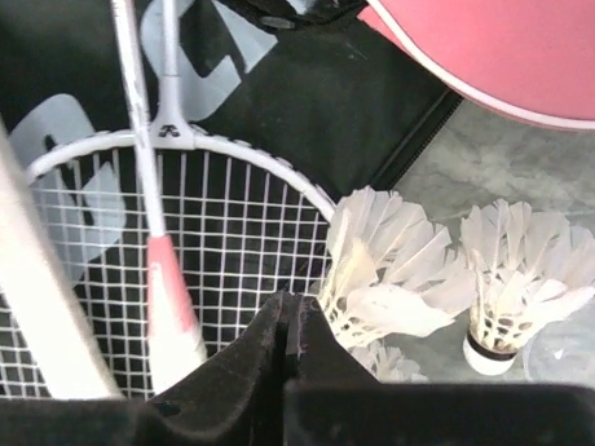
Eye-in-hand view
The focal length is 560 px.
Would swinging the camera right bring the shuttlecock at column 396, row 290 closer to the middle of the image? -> yes
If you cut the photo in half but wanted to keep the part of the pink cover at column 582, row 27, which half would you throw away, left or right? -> left
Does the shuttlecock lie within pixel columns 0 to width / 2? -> no
